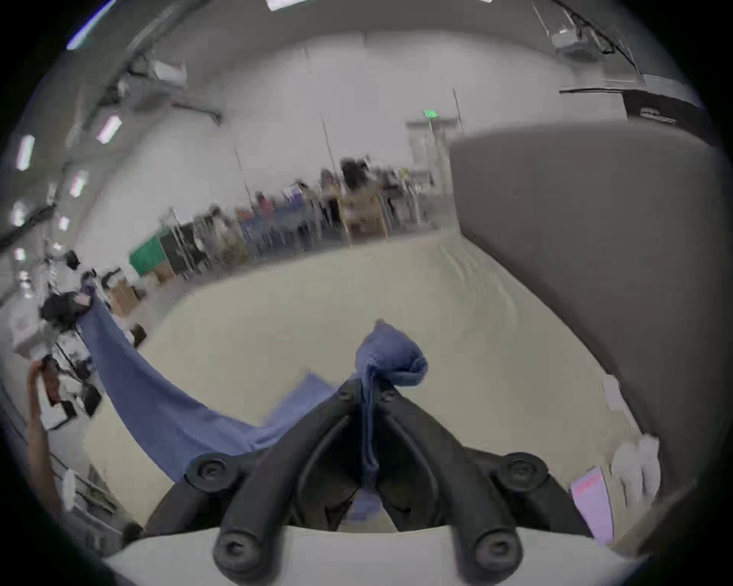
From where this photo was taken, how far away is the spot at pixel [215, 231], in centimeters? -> Seen from the camera, the spot at pixel [215, 231] lies at a depth of 318.0 centimeters.
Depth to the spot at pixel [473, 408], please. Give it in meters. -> The spot at pixel [473, 408] sits 0.355 meters from the camera.
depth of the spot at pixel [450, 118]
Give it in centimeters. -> Seen from the camera, the spot at pixel [450, 118] lies at a depth of 433.3 centimeters.
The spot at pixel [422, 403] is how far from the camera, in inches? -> From the viewpoint of this photo, the spot at pixel [422, 403] is 15.7 inches away.
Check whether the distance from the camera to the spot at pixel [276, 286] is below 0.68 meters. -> No
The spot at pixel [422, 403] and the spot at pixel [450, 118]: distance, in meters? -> In the real scene, the spot at pixel [422, 403] and the spot at pixel [450, 118] are separated by 6.673 meters, point to point.
